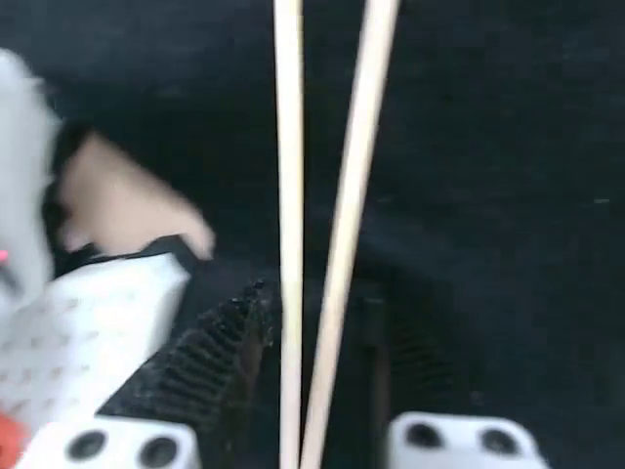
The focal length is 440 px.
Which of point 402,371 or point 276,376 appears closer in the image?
point 402,371

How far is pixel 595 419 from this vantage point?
120 mm

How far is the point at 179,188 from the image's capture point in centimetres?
12.3

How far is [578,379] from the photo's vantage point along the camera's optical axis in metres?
0.12

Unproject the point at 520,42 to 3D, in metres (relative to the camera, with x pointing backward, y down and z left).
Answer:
(-0.101, -0.042, -0.048)

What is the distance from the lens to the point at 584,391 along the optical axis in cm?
11.9

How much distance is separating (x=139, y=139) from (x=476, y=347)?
10.8 centimetres

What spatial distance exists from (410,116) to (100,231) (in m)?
0.09

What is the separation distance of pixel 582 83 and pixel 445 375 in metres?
0.07

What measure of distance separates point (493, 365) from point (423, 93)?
0.07 metres

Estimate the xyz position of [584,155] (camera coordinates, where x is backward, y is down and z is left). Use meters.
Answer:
(-0.104, -0.017, -0.065)

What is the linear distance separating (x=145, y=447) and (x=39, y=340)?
8.7 centimetres

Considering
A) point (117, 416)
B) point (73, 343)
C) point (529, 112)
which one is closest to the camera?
point (117, 416)

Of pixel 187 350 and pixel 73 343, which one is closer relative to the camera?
pixel 187 350

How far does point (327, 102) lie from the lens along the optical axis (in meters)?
0.11

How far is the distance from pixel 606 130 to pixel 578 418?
7.7cm

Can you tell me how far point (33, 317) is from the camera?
5.43 inches

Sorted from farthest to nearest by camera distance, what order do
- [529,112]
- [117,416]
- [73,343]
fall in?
1. [73,343]
2. [529,112]
3. [117,416]

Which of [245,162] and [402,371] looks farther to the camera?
[245,162]

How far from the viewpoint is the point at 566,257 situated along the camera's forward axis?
0.364 feet

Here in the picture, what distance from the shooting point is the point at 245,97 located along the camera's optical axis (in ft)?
0.38

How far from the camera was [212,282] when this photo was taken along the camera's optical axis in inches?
5.11

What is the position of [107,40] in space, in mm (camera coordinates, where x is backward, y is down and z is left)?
(-117, -49, 52)
